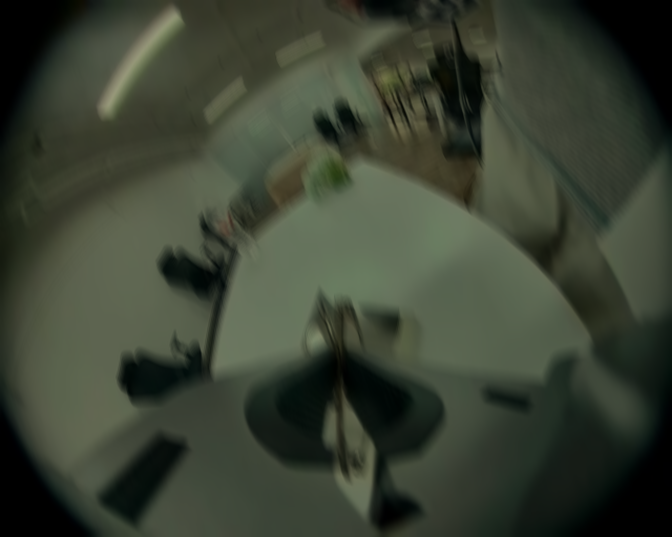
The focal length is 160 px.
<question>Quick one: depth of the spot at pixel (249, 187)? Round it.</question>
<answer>Approximately 430 centimeters.</answer>
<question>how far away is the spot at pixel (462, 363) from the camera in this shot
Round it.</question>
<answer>Approximately 11 centimeters.</answer>
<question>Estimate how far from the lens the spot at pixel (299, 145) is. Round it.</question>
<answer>Approximately 379 centimeters.</answer>
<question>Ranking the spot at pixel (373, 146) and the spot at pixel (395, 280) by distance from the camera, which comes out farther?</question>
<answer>The spot at pixel (373, 146).</answer>
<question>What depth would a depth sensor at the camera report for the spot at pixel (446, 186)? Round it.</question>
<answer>Approximately 117 centimeters.</answer>
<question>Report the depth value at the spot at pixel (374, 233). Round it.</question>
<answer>Approximately 26 centimeters.</answer>
